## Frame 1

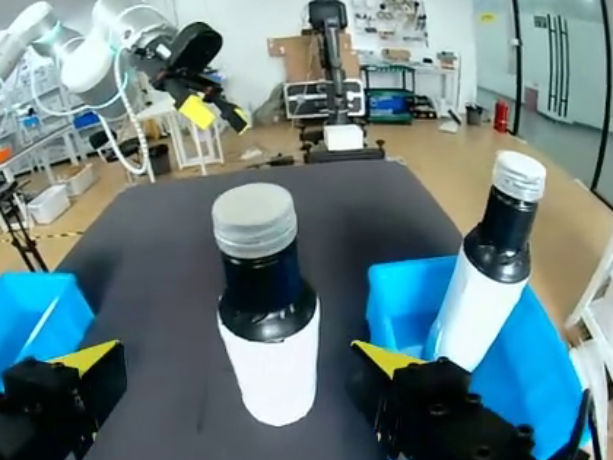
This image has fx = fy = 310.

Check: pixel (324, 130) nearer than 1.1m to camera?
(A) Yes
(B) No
B
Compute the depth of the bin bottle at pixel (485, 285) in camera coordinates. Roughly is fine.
0.2m
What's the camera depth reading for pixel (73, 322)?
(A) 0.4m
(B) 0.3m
B
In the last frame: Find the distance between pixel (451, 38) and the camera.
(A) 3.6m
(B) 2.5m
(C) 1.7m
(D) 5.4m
A
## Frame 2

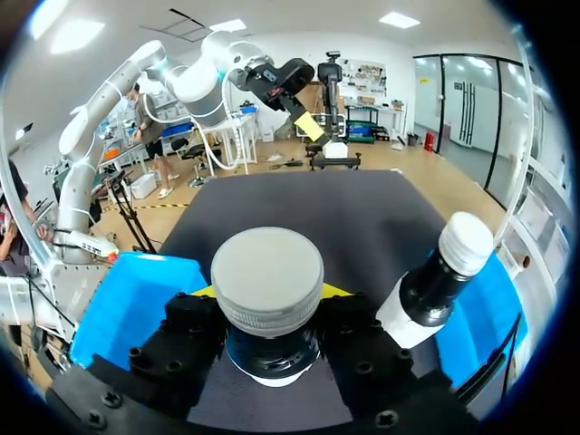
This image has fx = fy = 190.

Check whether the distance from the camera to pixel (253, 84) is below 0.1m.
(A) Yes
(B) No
B
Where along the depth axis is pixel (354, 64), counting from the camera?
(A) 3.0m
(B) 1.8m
A
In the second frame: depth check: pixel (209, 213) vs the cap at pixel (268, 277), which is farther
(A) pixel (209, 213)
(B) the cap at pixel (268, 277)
A
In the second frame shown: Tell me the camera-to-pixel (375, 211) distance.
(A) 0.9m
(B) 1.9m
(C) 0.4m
C
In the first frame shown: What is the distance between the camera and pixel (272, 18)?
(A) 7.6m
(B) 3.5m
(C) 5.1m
B
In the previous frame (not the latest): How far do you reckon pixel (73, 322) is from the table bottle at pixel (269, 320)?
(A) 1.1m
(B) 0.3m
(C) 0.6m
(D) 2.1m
B
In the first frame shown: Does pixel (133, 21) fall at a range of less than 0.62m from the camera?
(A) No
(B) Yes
B
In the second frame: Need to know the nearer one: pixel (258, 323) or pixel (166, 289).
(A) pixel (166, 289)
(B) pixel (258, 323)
B
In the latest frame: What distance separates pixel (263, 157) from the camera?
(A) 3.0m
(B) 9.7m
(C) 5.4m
A
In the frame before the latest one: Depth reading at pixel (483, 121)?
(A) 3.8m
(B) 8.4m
A
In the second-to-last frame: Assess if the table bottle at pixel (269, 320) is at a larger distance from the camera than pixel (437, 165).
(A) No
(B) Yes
A
